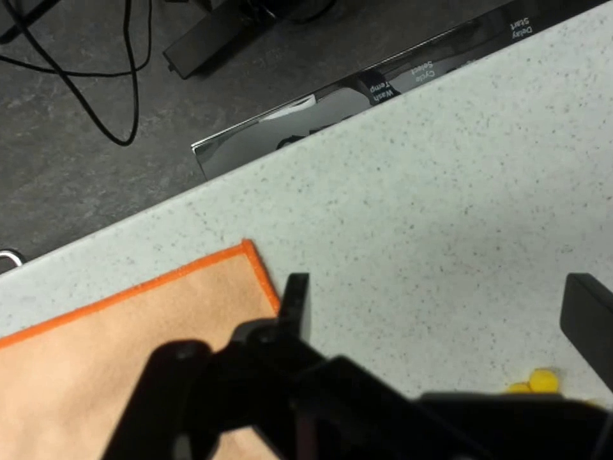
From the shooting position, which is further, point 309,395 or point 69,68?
point 69,68

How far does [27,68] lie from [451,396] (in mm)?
1287

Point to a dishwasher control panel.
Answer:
(423, 71)

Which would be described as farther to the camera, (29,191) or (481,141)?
(29,191)

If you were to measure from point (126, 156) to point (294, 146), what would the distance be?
101.8 cm

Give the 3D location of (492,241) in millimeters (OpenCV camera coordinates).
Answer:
(107, 7, 263)

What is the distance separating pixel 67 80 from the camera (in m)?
1.133

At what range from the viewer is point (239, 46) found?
3.604ft

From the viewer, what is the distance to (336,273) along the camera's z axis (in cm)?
27.3

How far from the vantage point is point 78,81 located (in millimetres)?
1147

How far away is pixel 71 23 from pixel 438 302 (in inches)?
45.99

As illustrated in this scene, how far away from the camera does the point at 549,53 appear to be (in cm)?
24.0

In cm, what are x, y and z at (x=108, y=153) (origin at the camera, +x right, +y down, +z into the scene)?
(-47.7, -18.5, 117.8)

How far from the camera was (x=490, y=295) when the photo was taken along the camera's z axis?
26.9 centimetres

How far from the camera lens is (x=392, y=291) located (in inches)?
10.74

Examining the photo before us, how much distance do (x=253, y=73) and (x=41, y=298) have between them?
2.999ft

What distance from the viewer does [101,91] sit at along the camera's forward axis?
45.30 inches
